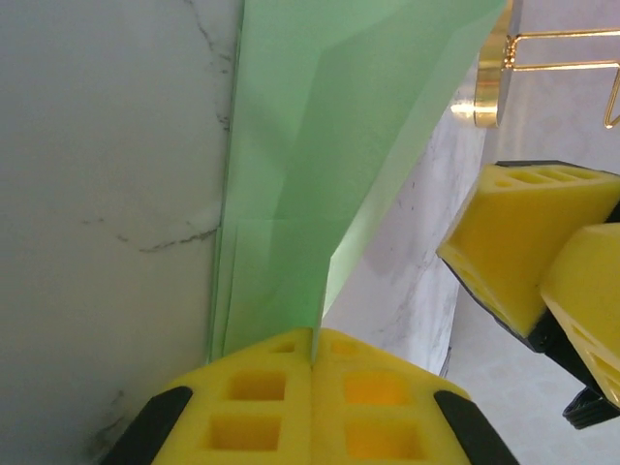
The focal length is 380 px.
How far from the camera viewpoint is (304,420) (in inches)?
2.16

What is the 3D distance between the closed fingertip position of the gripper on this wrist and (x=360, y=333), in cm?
8.7

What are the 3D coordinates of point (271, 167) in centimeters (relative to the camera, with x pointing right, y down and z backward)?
(-0.7, -1.3, -7.6)

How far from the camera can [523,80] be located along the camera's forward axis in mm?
523

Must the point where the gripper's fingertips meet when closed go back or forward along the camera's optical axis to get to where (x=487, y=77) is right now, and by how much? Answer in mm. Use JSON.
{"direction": "forward", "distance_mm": 256}

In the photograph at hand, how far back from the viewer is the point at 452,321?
587 millimetres

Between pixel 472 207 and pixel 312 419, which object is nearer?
pixel 312 419

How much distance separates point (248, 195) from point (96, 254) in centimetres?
3.0

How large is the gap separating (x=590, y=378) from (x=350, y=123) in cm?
11.9

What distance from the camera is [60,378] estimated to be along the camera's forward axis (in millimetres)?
54

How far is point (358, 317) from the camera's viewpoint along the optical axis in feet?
0.56

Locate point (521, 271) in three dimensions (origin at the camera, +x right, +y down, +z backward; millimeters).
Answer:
(61, 12, -107)

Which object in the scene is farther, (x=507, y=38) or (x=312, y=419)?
(x=507, y=38)

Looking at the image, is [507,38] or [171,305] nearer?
[171,305]

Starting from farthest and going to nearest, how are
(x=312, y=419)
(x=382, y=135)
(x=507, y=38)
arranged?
(x=507, y=38)
(x=382, y=135)
(x=312, y=419)

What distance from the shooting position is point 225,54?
0.07m

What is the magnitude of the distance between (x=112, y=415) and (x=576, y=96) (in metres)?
0.62

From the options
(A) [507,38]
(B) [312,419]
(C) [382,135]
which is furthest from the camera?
(A) [507,38]

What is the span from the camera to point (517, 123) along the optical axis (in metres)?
0.54

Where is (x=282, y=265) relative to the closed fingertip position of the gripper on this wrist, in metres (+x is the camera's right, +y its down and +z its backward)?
(-0.007, -0.022, 0.015)

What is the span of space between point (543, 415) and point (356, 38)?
715 millimetres

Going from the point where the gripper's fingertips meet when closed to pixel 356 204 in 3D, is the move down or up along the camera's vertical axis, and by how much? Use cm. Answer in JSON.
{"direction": "up", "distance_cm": 3.5}

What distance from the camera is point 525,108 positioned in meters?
0.53

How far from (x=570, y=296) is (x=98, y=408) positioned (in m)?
0.08

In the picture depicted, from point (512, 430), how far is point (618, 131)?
485 mm

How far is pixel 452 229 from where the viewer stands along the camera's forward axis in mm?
94

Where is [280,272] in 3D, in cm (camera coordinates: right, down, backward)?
(-0.6, 0.9, -8.1)
